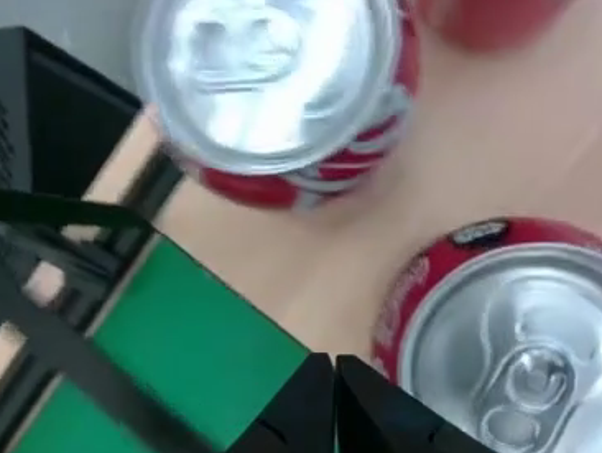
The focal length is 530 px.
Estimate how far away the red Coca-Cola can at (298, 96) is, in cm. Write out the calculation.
Actual size ≈ 5.7 cm
Edge pixels: (143, 96), (413, 96)
Apparent size = 413 - 143 = 270 px
Distance from the camera = focal length * actual size / apparent size = 530 * 5.7 / 270 = 11.2 cm
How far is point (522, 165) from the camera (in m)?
0.216
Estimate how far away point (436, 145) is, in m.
0.222
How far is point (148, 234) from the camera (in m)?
0.277
